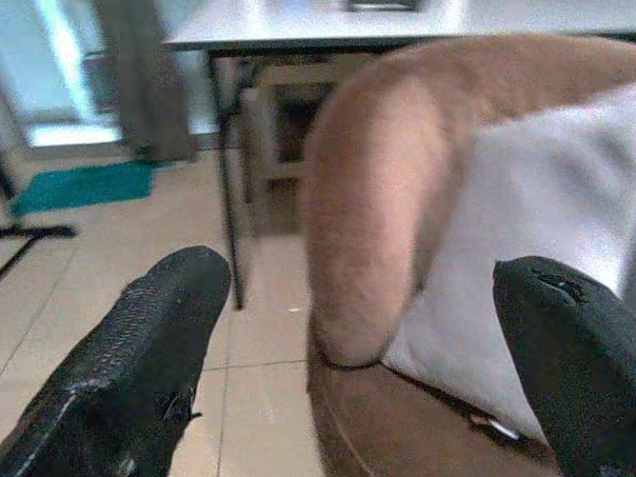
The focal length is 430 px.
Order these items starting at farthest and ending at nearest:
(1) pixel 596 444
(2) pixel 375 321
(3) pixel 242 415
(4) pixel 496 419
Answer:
(3) pixel 242 415, (2) pixel 375 321, (4) pixel 496 419, (1) pixel 596 444

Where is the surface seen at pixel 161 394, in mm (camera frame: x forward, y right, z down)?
(69, -25, 25)

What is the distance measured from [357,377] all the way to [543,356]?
0.543 m

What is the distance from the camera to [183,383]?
7.7cm

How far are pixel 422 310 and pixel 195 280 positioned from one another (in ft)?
1.574

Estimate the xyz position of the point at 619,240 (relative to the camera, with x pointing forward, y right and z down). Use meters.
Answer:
(0.449, 0.322, 0.002)

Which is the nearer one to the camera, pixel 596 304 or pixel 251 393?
pixel 596 304

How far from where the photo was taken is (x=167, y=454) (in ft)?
0.237

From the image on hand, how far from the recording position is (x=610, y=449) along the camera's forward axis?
2.51 inches

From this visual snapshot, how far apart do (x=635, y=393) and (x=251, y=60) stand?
1.027m

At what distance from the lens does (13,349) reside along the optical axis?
1072 millimetres

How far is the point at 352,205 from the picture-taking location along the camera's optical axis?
536 mm

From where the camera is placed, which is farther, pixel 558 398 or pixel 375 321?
pixel 375 321

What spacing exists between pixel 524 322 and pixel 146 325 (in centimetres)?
7.0

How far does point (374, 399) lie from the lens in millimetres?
564

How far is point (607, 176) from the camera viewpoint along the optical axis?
1.544 feet

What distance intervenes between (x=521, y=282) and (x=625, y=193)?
48.1 centimetres

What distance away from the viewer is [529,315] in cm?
8.3

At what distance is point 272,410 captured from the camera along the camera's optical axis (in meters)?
0.944

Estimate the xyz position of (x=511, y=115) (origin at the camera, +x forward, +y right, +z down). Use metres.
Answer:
(0.688, 0.314, -0.200)

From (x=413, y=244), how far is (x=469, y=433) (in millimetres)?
252

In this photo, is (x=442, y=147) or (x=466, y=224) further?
(x=442, y=147)

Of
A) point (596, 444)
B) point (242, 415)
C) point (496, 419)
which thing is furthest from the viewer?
point (242, 415)
